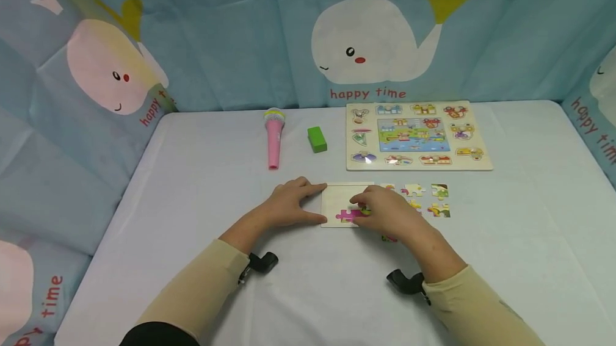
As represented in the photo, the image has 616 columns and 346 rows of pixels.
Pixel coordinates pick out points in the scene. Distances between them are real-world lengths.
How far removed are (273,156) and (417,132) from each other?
34.1 centimetres

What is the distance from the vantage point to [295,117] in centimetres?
71.5

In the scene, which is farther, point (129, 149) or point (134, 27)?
point (129, 149)

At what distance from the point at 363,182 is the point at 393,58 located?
29.9cm

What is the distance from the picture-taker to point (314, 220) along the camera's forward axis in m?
0.543

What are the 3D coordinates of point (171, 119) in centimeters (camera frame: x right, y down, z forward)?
(-36.9, -16.1, 77.1)

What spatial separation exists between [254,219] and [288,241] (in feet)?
0.344

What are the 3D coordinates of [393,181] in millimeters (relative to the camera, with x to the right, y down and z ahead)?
(179, 19, 592)

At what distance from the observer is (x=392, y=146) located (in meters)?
0.638

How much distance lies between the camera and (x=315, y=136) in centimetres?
64.9

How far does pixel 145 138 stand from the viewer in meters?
0.729

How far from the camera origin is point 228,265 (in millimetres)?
422

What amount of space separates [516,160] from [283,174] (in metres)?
0.492

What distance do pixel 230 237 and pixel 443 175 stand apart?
438 mm

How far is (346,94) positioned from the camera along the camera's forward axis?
705 mm

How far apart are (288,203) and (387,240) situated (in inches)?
7.72

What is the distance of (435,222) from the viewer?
536mm

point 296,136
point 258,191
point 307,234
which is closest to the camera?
point 307,234

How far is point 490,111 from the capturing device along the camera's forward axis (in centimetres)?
67.3

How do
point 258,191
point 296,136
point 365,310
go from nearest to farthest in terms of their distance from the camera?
point 365,310
point 258,191
point 296,136

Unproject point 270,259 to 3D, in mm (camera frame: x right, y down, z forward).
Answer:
(-66, 170, 504)

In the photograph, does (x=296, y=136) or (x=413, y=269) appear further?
(x=296, y=136)

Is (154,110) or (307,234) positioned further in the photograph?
(154,110)
